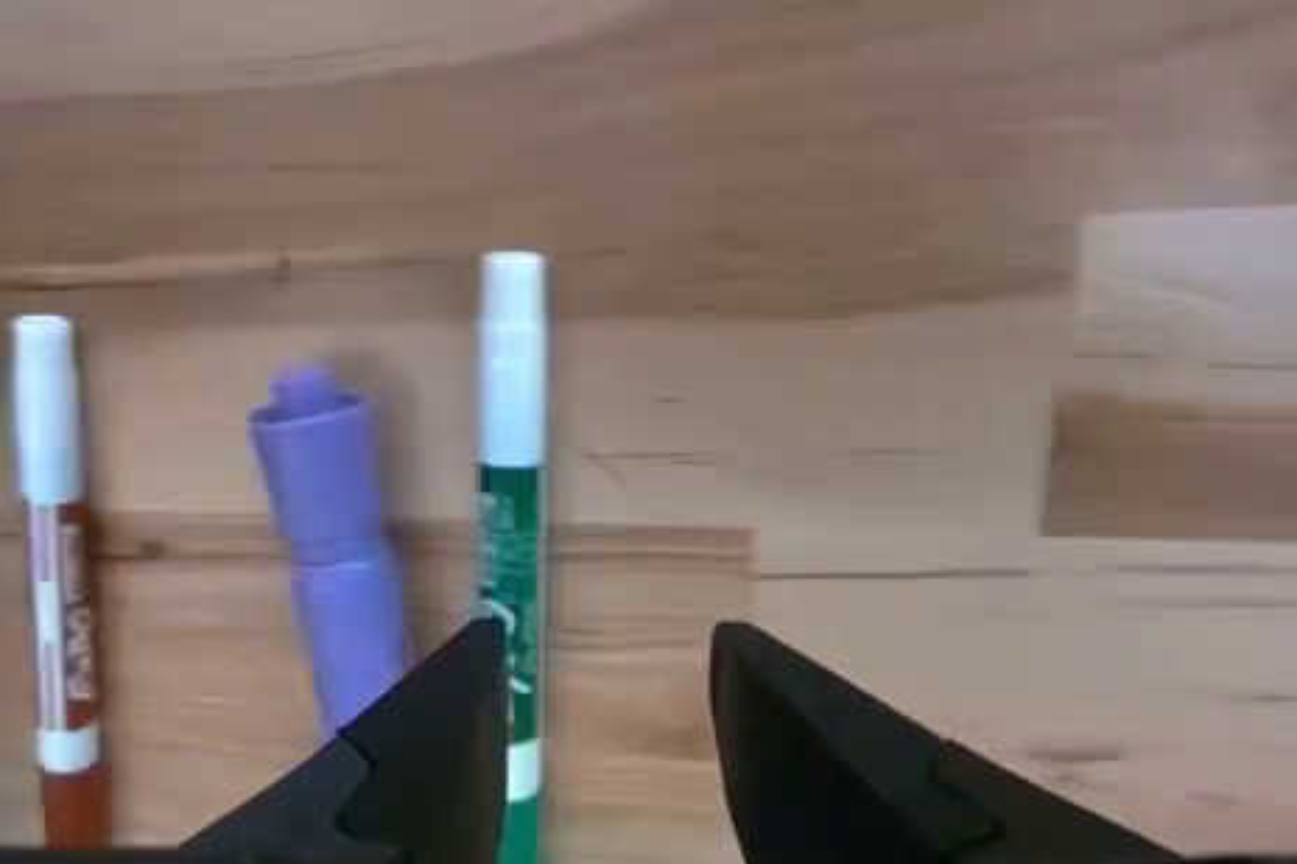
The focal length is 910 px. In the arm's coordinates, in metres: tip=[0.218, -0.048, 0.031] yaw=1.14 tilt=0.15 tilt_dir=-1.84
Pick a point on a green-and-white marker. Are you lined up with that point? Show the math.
Green-and-white marker: at (512, 585)
Going straight down, the gripper lands at: (643, 545)
Offset right in the image ≈ -0.020 m
Offset up in the image ≈ -0.005 m
Image right, in the arm's axes = (cos(yaw), sin(yaw)) = (cos(1.14), sin(1.14)) = (0.418, 0.909)
Image up, in the arm's axes = (-sin(yaw), cos(yaw)) = (-0.909, 0.418)
Move = offset right × image right + offset up × image up = -0.020 × (0.418, 0.909) + (-0.005) × (-0.909, 0.418) = (-0.004, -0.020) m
New position = tip + move = (0.218, -0.048) + (-0.004, -0.020) = (0.214, -0.068) m
Length of the move = √((-0.004)² + (-0.020)²) = 0.02040 m
Lined up (within 0.02 m)? 0.02040 ≥ 0.02, so no
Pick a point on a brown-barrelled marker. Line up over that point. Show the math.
Brown-barrelled marker: at (54, 571)
Going straight down, the gripper lands at: (643, 545)
Offset right in the image ≈ -0.106 m
Offset up in the image ≈ -0.012 m
Image right, in the arm's axes = (cos(yaw), sin(yaw)) = (cos(1.14), sin(1.14)) = (0.418, 0.909)
Image up, in the arm's axes = (-sin(yaw), cos(yaw)) = (-0.909, 0.418)
Move = offset right × image right + offset up × image up = -0.106 × (0.418, 0.909) + (-0.012) × (-0.909, 0.418) = (-0.033, -0.101) m
New position = tip + move = (0.218, -0.048) + (-0.033, -0.101) = (0.185, -0.149) m
Length of the move = √((-0.033)² + (-0.101)²) = 0.106 m
Lined up already (within 0.02 m)? 0.106 ≥ 0.02, so no
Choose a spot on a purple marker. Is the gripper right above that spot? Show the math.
Purple marker: at (331, 546)
Going straight down, the gripper lands at: (643, 545)
Offset right in the image ≈ -0.046 m
Offset up in the image ≈ 0.003 m
Image right, in the arm's axes = (cos(yaw), sin(yaw)) = (cos(1.14), sin(1.14)) = (0.418, 0.909)
Image up, in the arm's axes = (-sin(yaw), cos(yaw)) = (-0.909, 0.418)
Move = offset right × image right + offset up × image up = -0.046 × (0.418, 0.909) + 0.003 × (-0.909, 0.418) = (-0.022, -0.041) m
New position = tip + move = (0.218, -0.048) + (-0.022, -0.041) = (0.196, -0.089) m
Length of the move = √((-0.022)² + (-0.041)²) = 0.047 m
Lined up (within 0.02 m)? 0.047 ≥ 0.02, so no
